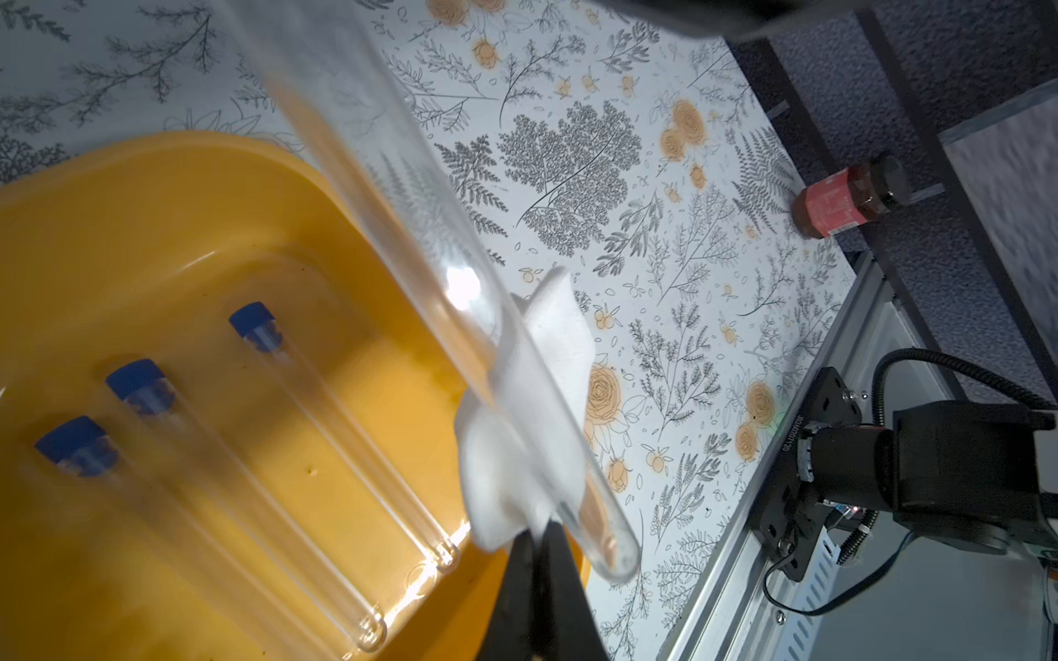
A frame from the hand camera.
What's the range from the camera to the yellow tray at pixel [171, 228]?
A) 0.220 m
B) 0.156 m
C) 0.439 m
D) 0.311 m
B)

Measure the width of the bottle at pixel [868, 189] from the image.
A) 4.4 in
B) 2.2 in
B)

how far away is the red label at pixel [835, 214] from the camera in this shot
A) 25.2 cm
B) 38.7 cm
B)

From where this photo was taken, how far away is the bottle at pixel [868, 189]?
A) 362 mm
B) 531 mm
A)

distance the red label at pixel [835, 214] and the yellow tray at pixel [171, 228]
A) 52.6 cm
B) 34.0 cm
A)

